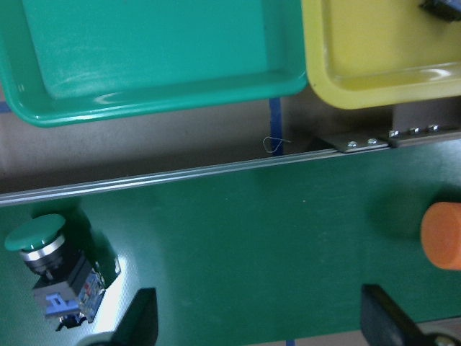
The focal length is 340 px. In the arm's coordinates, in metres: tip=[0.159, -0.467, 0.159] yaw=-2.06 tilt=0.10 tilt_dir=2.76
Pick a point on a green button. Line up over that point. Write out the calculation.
Green button: at (34, 234)
Where the gripper would land: (246, 226)
Offset right in the picture ≈ -0.146 m
Offset up in the picture ≈ 0.005 m (measured parallel to the ground, though from here the point appears below the landing spot)
Picture right, in the arm's axes = (cos(yaw), sin(yaw)) = (cos(-2.06), sin(-2.06)) = (-0.470, -0.883)
Picture up, in the arm's axes = (-sin(yaw), cos(yaw)) = (0.883, -0.470)
Move = offset right * picture right + offset up * picture up = -0.146 * (-0.470, -0.883) + 0.005 * (0.883, -0.470) = (0.073, 0.127) m
New position = tip + move = (0.159, -0.467) + (0.073, 0.127) = (0.232, -0.340) m
Length of the move = sqrt(0.073^2 + 0.127^2) = 0.146 m
Lined up before the move (within 0.02 m)? 0.146 >= 0.02, so no
